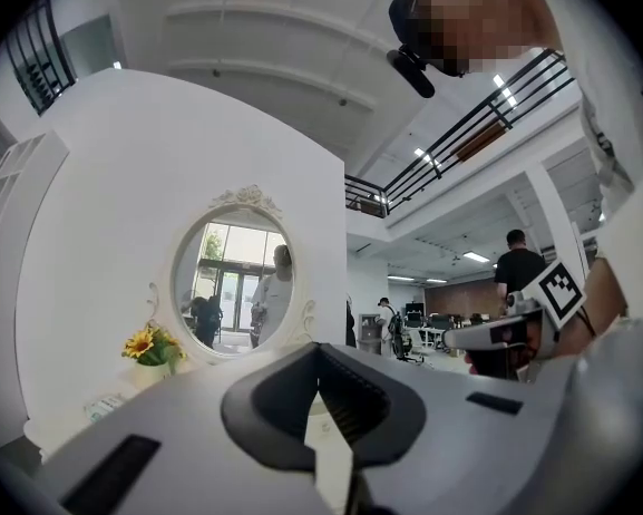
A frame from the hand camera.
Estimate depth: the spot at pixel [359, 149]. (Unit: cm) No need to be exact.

about 447 cm

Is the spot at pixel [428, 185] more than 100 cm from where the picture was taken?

yes

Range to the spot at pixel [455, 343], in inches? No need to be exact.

about 7 in

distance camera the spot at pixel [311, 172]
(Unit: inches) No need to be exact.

about 34 in

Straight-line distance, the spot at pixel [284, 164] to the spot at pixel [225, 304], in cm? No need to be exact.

about 73 cm

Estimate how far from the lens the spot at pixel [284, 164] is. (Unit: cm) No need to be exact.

about 80 cm

